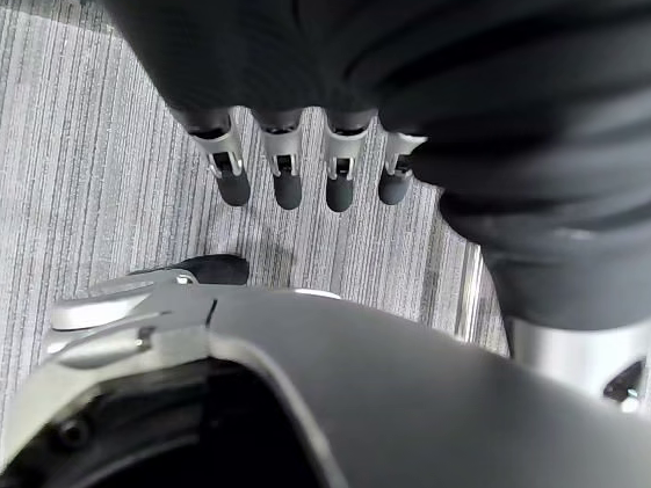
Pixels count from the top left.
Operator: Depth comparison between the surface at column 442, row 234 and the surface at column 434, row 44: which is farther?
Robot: the surface at column 442, row 234
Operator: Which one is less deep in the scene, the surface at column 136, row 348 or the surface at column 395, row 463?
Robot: the surface at column 395, row 463
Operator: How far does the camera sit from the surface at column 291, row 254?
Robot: 0.597 metres
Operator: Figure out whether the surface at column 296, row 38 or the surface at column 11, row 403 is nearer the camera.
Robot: the surface at column 296, row 38
